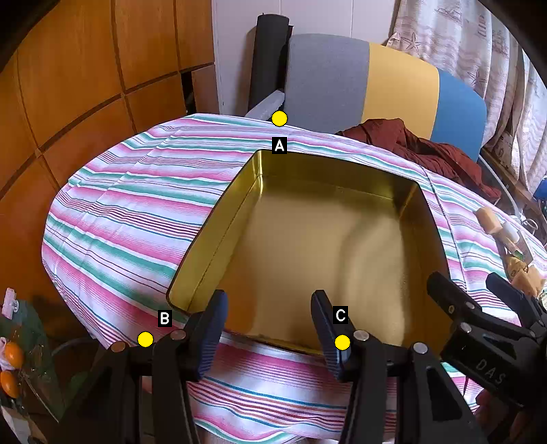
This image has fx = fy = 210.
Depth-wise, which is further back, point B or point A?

point A

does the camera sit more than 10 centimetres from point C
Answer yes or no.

no

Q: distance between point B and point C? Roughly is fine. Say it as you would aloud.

twenty-one centimetres

